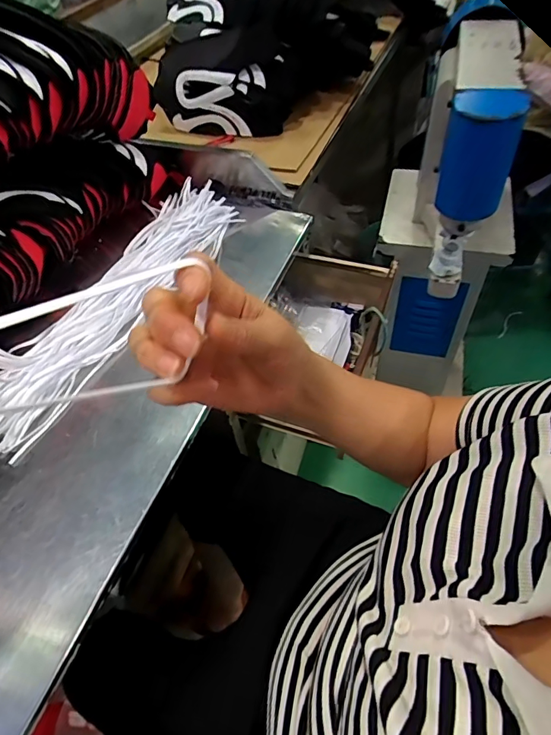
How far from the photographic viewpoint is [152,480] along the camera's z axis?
51.5 cm

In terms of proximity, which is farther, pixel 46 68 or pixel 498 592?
pixel 46 68

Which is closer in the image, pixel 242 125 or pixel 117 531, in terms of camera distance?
pixel 117 531

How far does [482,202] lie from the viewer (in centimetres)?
64.3

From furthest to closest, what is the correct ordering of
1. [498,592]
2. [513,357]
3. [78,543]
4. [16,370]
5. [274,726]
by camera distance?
1. [513,357]
2. [16,370]
3. [78,543]
4. [274,726]
5. [498,592]

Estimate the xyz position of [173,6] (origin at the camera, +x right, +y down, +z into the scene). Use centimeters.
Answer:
(-23.3, -82.7, 102.9)

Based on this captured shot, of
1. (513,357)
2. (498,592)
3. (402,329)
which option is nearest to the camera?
(498,592)

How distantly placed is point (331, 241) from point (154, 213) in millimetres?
1072

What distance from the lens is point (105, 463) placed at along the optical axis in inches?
21.05

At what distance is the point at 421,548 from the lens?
11.34 inches

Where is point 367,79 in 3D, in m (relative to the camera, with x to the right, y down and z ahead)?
(0.207, -0.646, 1.009)

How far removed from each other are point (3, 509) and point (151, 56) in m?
1.254

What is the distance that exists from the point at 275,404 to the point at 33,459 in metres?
0.391

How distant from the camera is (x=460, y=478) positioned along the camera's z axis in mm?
299

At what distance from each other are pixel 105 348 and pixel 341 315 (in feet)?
1.324

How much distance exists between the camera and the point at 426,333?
1.084 metres

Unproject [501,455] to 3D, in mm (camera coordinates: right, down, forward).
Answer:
(145, 57, 289)

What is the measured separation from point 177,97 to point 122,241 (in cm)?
34.2

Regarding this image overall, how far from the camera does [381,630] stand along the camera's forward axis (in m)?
0.277

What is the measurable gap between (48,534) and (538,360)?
4.995 ft

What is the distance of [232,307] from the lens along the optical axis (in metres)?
0.266

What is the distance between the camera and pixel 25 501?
0.514 metres

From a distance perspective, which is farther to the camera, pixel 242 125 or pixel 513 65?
pixel 242 125
